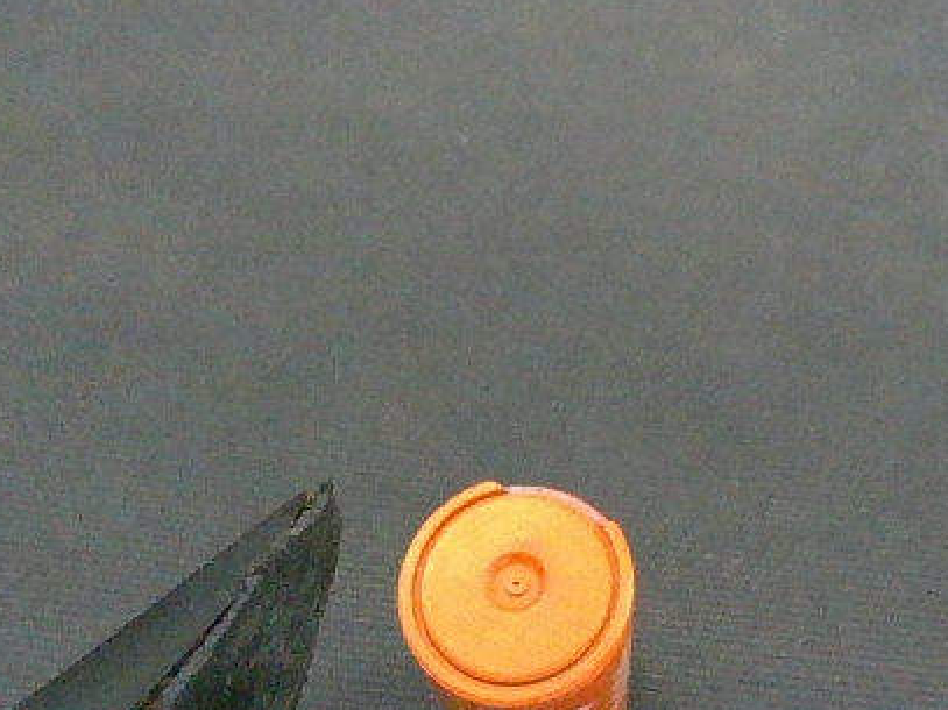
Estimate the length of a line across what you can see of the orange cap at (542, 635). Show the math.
Actual size ≈ 4.4 cm
Edge pixels: (400, 625), (630, 642)
Size in the image = sqrt((630 - 400)^2 + (642 - 625)^2) = 231 px
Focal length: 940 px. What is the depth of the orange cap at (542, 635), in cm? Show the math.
Distance from the camera = focal length * actual size / size in the image = 940 * 4.4 / 231 = 17.9 cm
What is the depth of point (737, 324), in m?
0.330
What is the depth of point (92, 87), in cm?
41.7
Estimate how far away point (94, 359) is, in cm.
31.8
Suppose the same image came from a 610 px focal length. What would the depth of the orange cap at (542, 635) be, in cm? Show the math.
Distance from the camera = focal length * actual size / size in the image = 610 * 4.4 / 231 = 11.6 cm
